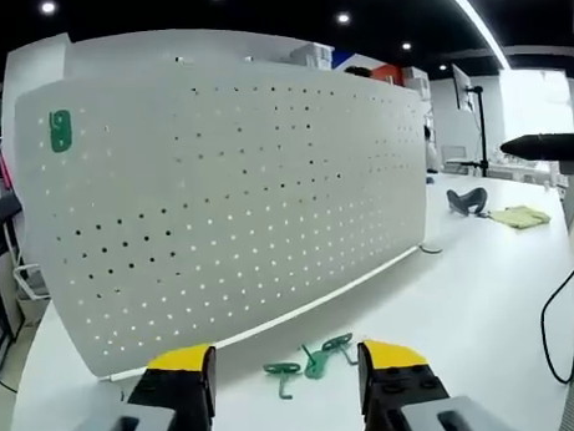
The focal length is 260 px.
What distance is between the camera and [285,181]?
1.137 feet

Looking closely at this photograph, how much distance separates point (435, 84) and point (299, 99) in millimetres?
5704

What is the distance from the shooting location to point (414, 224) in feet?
1.815

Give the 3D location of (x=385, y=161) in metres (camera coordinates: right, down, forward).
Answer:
(0.183, -0.101, 0.458)

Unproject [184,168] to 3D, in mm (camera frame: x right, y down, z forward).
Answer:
(-112, -52, 272)

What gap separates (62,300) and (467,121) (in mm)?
5596

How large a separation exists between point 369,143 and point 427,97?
4.855 metres

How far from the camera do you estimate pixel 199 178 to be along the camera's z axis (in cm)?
28.4

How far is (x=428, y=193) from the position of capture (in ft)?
3.793

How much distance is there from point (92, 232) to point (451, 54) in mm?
5601

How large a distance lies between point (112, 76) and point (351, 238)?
0.419 m

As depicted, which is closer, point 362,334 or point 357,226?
point 362,334

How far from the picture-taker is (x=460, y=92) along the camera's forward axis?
4.957 ft

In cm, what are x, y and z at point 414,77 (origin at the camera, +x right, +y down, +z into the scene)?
(238.6, -259.1, 403.7)

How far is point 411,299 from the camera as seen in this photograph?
0.389m

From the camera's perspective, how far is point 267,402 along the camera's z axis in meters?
0.233

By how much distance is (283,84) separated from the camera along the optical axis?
0.319 metres

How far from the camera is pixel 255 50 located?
271.6 cm

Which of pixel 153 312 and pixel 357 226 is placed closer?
pixel 153 312

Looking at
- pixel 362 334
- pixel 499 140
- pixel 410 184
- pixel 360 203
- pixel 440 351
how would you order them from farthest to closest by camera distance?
pixel 499 140, pixel 410 184, pixel 360 203, pixel 362 334, pixel 440 351

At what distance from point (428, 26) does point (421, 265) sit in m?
4.338

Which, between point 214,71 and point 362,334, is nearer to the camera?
point 214,71

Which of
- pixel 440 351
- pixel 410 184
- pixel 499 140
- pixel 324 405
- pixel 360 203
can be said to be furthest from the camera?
pixel 499 140
